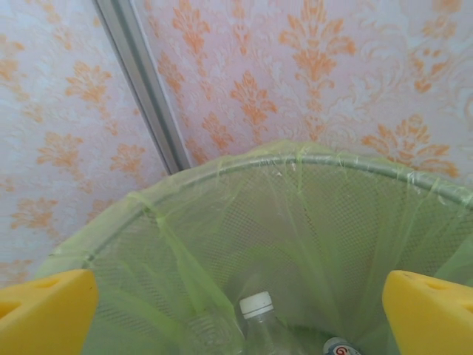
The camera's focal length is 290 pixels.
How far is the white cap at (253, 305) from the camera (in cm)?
28.1
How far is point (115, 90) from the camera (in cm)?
39.3
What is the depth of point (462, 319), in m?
0.063
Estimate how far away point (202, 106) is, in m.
0.347
